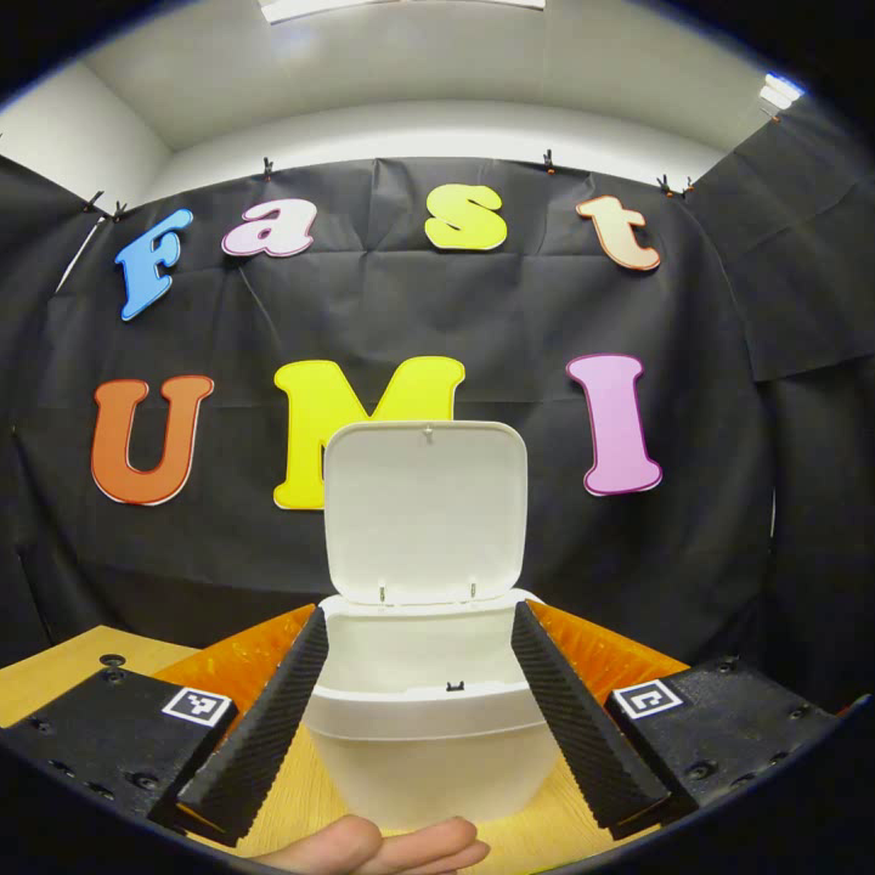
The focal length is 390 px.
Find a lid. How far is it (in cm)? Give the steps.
Location: (423, 478)
Edge pixels: (323, 512), (525, 512)
Apparent size = 525 - 323 = 202 px
Physical size: about 16.7 cm
Depth = focal length * physical size / apparent size = 390 * 16.7 / 202 = 32.2 cm
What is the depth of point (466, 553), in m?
0.312
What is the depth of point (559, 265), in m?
0.670
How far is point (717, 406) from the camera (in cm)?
63.4
